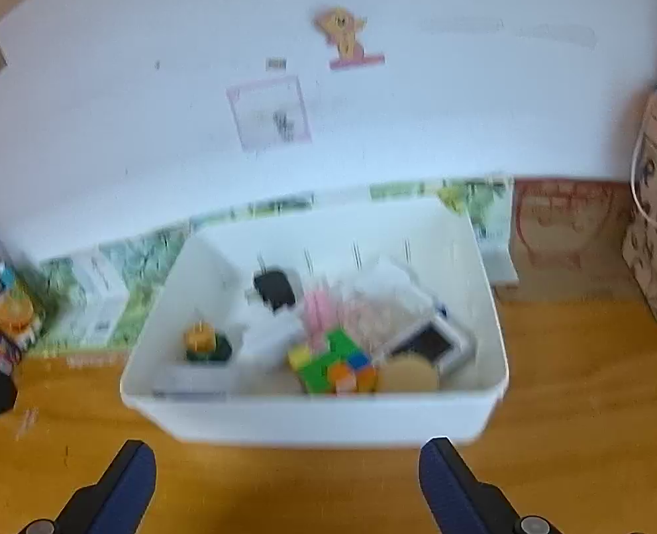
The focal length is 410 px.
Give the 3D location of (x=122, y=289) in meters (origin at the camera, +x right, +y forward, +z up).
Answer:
(-0.305, 0.556, -0.026)

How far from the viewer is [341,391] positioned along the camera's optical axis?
1.016ft

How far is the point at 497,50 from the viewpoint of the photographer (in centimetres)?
32.1

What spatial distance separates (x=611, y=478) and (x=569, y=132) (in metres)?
0.329

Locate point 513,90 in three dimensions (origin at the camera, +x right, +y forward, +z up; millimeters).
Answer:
(181, 345, 178)

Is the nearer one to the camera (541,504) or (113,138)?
(541,504)

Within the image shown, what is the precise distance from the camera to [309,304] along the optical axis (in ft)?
1.425

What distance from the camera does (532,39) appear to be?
30.7cm

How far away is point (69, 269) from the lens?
53.5 centimetres

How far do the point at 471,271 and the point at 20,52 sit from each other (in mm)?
543

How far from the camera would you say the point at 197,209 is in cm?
46.4

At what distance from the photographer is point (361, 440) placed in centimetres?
30.8

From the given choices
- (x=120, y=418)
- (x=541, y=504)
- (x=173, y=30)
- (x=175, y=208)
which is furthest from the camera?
(x=175, y=208)

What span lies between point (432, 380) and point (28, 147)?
1.742 feet

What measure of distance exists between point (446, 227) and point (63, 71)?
461mm

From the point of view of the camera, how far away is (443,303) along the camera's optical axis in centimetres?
42.1

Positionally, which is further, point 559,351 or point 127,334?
point 127,334

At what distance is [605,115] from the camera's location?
338 mm

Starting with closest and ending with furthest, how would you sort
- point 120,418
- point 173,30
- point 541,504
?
1. point 541,504
2. point 173,30
3. point 120,418

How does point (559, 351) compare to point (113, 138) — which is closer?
point (559, 351)

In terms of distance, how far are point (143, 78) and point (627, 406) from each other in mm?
563

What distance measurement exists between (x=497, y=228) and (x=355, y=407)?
0.951 ft

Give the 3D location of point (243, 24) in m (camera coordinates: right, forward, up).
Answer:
(-0.071, 0.326, 0.229)
